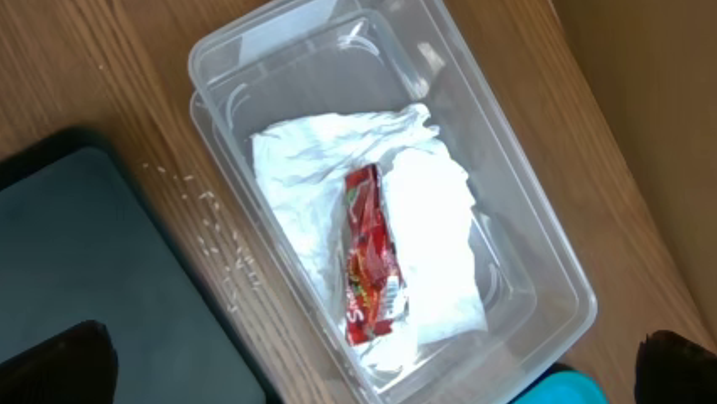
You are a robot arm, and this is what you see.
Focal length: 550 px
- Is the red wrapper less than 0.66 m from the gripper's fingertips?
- Yes.
